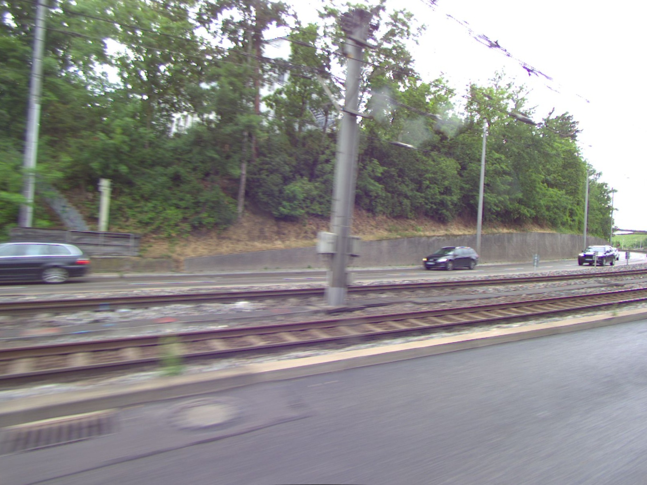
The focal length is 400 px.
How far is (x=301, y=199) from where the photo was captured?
81.1ft

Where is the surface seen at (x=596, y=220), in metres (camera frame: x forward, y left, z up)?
(75.81, -51.73, 4.04)

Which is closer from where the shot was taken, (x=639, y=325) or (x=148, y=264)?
(x=639, y=325)

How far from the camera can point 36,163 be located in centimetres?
1728

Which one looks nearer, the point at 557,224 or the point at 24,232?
the point at 24,232

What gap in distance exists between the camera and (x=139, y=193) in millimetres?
20106

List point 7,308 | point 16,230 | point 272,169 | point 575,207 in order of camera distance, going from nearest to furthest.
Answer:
point 7,308 → point 16,230 → point 272,169 → point 575,207

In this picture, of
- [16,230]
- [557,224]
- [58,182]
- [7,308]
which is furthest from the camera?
[557,224]

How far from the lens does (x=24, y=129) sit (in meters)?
19.4

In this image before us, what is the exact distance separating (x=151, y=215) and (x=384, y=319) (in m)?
14.9

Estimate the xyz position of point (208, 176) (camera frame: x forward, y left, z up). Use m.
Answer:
(20.54, 5.91, 3.30)

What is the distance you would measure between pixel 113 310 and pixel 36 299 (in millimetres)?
2465

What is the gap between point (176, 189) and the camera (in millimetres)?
21225

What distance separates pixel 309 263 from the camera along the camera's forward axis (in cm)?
2221

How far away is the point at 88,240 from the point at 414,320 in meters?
11.7

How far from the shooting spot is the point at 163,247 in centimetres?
1850

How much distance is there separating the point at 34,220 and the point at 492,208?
1440 inches

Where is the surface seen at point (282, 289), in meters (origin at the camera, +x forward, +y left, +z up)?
(11.90, 1.23, -1.35)

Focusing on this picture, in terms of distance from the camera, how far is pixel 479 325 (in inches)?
273

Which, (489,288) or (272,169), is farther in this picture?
(272,169)

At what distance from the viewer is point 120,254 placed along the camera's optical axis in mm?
17092

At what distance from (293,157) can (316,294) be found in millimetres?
16648

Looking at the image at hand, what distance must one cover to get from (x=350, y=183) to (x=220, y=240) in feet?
40.2
